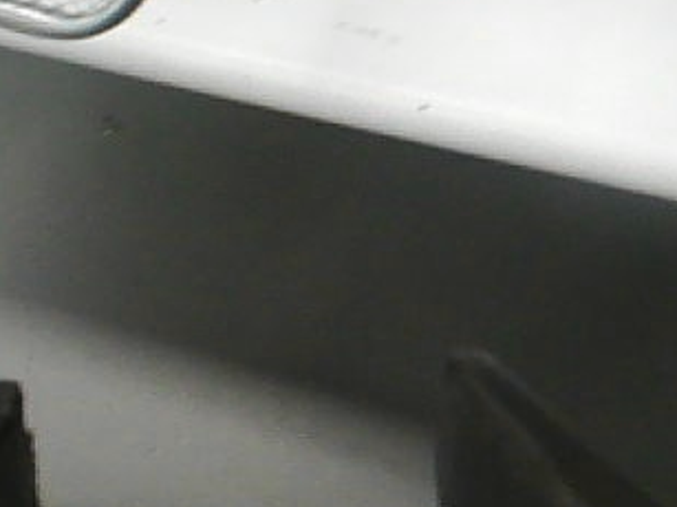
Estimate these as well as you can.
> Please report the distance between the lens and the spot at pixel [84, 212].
Approximately 116.3 centimetres.
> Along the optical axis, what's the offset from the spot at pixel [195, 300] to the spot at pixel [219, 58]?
Approximately -78.0 centimetres.
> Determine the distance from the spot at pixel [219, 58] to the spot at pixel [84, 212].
Approximately 85.5 centimetres.
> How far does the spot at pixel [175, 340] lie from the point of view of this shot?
Approximately 111.8 centimetres.
